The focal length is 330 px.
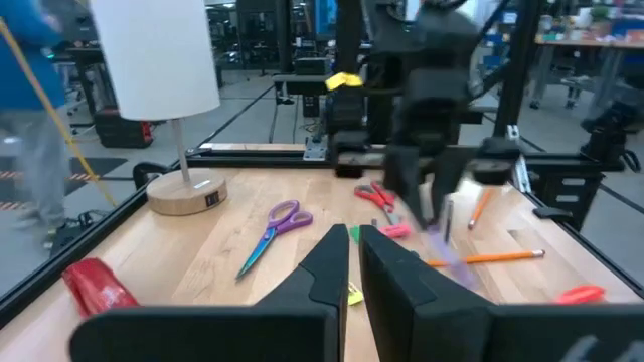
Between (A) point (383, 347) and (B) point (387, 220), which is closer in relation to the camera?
(A) point (383, 347)

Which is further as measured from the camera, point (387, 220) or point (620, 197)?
point (620, 197)

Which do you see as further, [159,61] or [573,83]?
[573,83]

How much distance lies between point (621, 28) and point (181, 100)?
4943 mm

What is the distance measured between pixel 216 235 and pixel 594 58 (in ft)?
18.41

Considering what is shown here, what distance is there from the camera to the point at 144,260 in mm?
451

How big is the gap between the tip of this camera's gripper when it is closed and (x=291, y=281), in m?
0.04

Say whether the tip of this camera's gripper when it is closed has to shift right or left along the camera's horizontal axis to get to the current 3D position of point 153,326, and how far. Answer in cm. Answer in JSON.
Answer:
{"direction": "left", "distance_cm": 2.9}

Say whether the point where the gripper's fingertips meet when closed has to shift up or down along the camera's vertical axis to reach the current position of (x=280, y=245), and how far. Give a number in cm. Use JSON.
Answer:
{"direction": "down", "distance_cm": 7.2}

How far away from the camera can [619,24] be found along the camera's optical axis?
11.820ft

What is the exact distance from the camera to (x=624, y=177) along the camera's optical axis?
2719 millimetres

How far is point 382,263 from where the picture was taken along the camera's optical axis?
0.08m

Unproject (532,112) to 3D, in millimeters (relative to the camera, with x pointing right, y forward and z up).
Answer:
(2985, 4632, 1036)

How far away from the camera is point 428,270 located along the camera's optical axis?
0.07 m

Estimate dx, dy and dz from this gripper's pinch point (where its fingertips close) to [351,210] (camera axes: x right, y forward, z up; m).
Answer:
(0.038, 0.465, -0.027)

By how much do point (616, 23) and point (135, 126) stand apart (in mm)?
5367

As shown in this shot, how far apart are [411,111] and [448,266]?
23.6 centimetres

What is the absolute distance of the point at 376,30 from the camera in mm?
427

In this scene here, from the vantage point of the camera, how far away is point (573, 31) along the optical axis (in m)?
4.04

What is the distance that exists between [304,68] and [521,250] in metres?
0.95

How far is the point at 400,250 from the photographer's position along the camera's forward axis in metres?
0.08

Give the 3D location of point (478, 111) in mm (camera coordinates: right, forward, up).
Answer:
(483, 1019, 230)

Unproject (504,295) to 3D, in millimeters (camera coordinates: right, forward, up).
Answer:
(216, 387, -133)

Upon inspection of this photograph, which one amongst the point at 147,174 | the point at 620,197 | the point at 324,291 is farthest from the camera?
the point at 620,197

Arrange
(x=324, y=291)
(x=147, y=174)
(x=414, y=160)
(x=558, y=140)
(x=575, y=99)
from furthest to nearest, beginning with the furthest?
(x=575, y=99) > (x=558, y=140) > (x=147, y=174) > (x=414, y=160) > (x=324, y=291)

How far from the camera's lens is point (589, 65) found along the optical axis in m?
4.37

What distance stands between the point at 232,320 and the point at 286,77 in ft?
3.98
